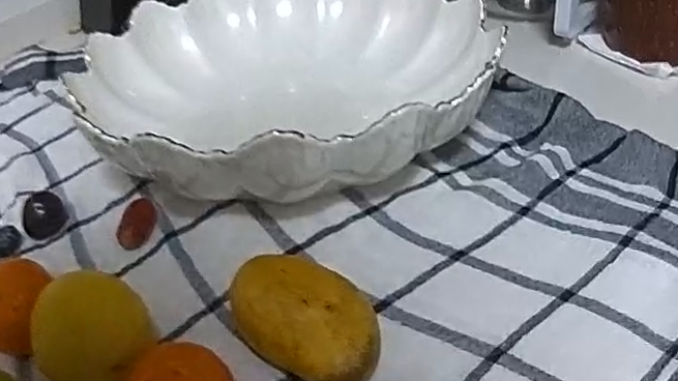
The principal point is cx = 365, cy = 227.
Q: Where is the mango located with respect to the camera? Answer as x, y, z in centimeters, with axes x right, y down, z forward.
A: (-3.0, 3.2, 26.0)
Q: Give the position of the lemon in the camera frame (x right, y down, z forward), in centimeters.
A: (-11.7, 3.7, 24.2)
